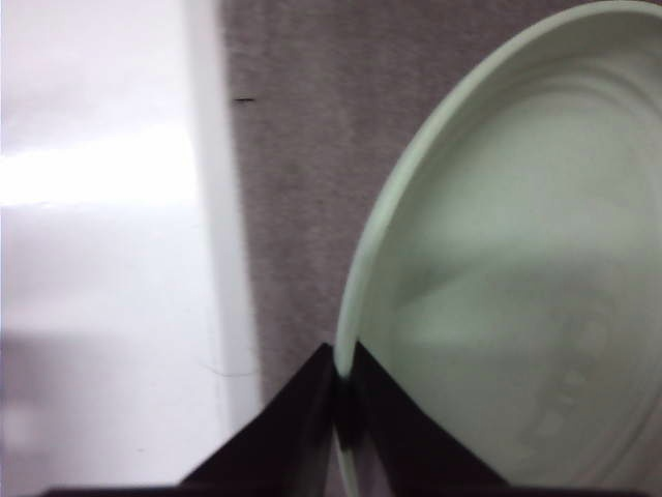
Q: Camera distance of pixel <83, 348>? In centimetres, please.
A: 21.1 centimetres.
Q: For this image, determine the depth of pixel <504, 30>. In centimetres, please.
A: 21.2 centimetres.
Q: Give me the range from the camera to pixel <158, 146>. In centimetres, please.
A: 20.8 centimetres.
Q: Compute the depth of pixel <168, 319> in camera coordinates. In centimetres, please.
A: 21.2 centimetres.
